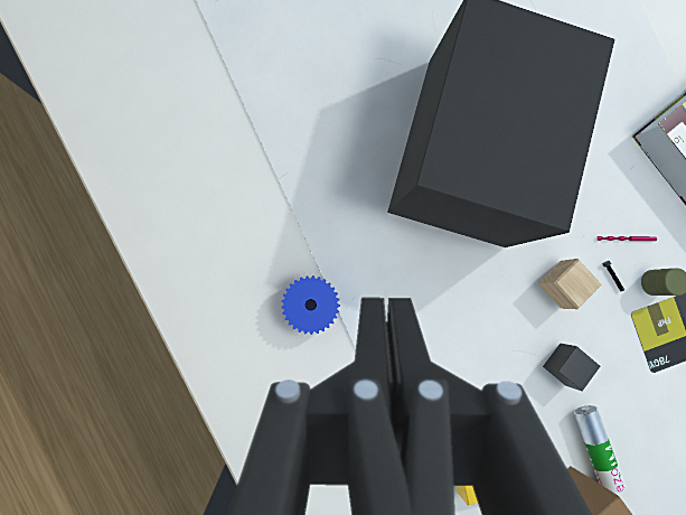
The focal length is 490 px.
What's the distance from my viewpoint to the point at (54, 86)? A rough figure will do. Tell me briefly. Its depth is about 38 cm.
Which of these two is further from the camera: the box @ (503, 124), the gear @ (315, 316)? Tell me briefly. The gear sits farther back.
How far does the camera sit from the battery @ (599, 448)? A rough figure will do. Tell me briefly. Maybe 38 cm.
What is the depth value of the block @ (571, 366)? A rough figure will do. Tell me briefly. Approximately 38 cm.
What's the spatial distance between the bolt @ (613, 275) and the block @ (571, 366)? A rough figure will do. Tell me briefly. About 9 cm apart.
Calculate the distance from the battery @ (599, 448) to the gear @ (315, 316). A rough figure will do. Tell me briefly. It comes to 25 cm.
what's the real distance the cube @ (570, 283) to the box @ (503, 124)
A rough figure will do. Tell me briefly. Roughly 15 cm.
